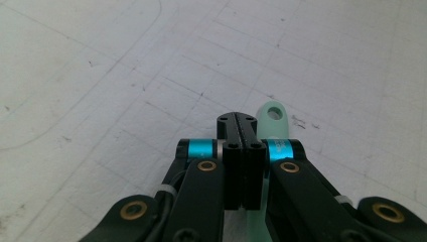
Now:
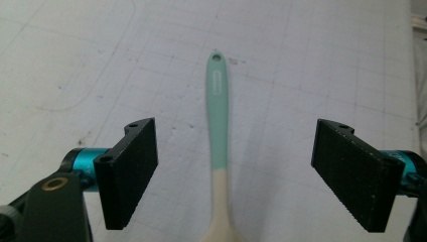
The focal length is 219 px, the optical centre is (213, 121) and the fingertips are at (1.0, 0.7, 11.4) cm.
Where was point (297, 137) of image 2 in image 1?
out of view
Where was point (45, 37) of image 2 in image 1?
[20, 26]
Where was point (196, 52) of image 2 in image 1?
[241, 95]
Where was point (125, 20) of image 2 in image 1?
[142, 25]
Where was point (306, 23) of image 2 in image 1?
[419, 81]
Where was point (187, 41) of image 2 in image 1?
[229, 75]
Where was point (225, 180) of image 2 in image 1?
out of view
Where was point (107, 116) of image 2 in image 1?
[66, 179]
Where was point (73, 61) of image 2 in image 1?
[45, 68]
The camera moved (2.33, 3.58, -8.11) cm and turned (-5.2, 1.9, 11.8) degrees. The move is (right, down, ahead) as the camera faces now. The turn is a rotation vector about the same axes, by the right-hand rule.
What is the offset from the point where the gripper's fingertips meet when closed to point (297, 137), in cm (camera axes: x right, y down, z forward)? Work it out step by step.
In image 1: out of view, so can't triangulate
Depth by eye ≈ 17.6 cm
Right of the camera = (x - centre x) * depth / focal length = (297 - 213) * 17.6 / 219 = 6.8 cm
Down from the camera = (y - centre y) * depth / focal length = (137 - 121) * 17.6 / 219 = 1.3 cm
Offset = (right, down, depth) - fingertips = (6.8, 1.3, 17.6) - (1.0, 0.7, 11.4) = (5.8, 0.6, 6.2) cm
Is that point where the fingertips would close? no
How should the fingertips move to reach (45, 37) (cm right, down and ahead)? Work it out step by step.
In image 1: (20, 26)
Lens distortion: small
With the camera's turn undone = (20, 26) rotated by (5.2, -1.9, -11.8) degrees = (-20, 44)
Disparity in x = -20 - 45 = -65 px
Pixels from centre = -20 - 213 = -233 px
Depth = (focal length * move right - pixels from centre * move ahead) / disparity = (219 * 2.33 - (-233) * (-8.11)) / (-65) = (510.27 - 1889.63) / (-65) = -1379.36 / (-65) = 21.2 cm
Right of the camera = (x - centre x) * depth / focal length = (45 - 213) * 21.2 / 219 = -16.3 cm
Down from the camera = (y - centre y) * depth / focal length = (37 - 121) * 21.2 / 219 = -8.1 cm
Offset = (right, down, depth) - fingertips = (-16.3, -8.1, 21.2) - (1.0, 0.7, 11.4) = (-17.3, -8.8, 9.8) cm
Is that point where the fingertips would close? no
